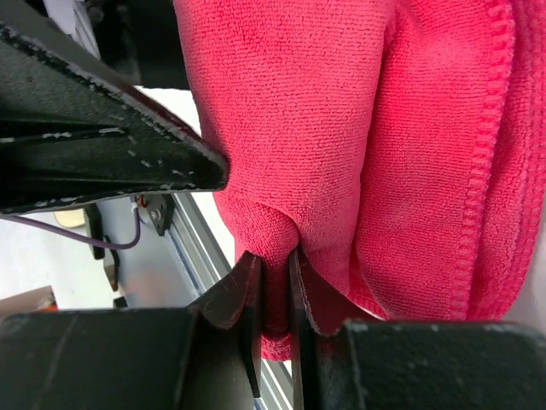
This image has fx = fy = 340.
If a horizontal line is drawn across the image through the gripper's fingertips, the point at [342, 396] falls below it.
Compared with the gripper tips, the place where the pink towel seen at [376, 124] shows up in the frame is higher.
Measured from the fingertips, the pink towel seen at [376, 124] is 0.067 meters away.
